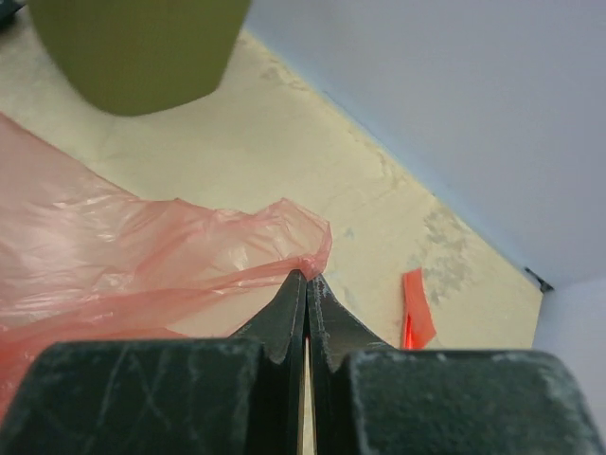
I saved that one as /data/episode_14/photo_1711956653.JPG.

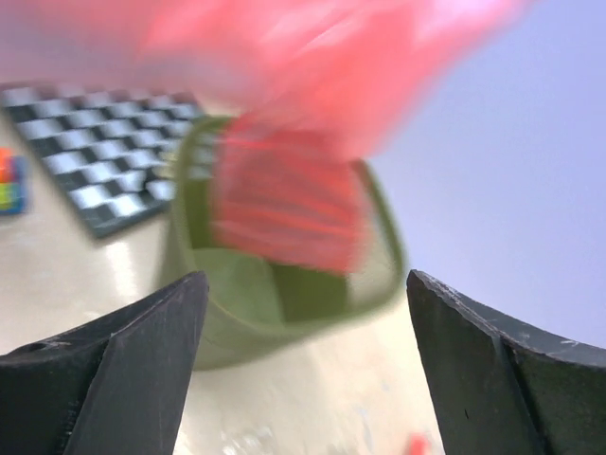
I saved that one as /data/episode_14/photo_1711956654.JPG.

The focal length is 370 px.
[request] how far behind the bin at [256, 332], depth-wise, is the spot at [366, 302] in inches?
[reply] About 4.8 inches further away.
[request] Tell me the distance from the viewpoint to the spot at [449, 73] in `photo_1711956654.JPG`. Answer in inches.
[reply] Estimated at 27.2 inches.
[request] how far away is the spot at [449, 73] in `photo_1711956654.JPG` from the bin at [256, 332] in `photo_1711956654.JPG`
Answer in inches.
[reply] About 24.2 inches apart.
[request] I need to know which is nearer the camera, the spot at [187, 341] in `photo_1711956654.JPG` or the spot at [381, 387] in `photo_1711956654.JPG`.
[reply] The spot at [187, 341] in `photo_1711956654.JPG` is closer.
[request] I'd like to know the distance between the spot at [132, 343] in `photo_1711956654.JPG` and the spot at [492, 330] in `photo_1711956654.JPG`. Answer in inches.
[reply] The distance is about 3.3 inches.
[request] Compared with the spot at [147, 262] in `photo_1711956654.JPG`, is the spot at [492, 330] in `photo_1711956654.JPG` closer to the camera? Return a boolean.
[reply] true
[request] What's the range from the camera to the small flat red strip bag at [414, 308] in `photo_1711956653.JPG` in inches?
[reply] Estimated at 18.8 inches.
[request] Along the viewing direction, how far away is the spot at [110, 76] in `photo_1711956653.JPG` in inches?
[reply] Maybe 14.8 inches.
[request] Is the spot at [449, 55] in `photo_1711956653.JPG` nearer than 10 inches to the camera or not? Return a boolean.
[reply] false
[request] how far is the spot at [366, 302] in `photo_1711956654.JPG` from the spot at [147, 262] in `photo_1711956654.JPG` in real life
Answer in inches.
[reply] They're about 14.1 inches apart.
